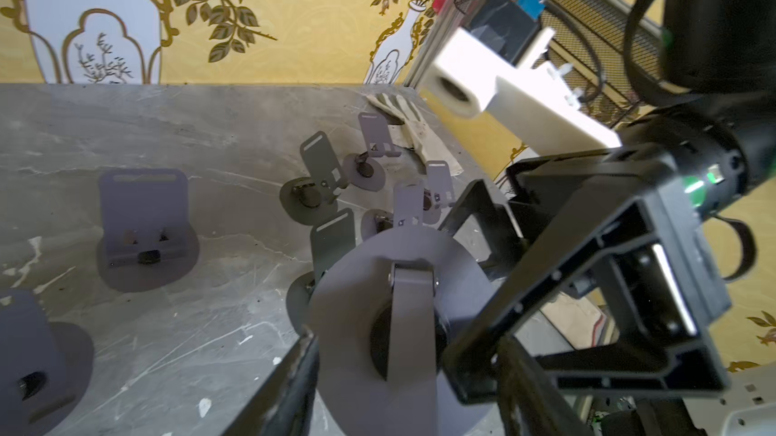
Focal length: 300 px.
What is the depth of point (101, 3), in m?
0.379
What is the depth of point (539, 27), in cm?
12.2
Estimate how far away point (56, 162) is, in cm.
33.1
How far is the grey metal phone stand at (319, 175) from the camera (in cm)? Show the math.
Actual size ≈ 11.1 cm
Edges: (298, 222), (332, 148)
Apparent size = √((332 - 298)² + (222 - 148)²) = 81 px
Depth = focal length · actual size / apparent size = 300 · 11.1 / 81 = 41.1 cm
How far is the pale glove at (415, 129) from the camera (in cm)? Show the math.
Actual size ≈ 26.2 cm
Edges: (383, 93), (456, 175)
Apparent size = √((456 - 383)² + (175 - 93)²) = 110 px
Depth = focal length · actual size / apparent size = 300 · 26.2 / 110 = 71.5 cm
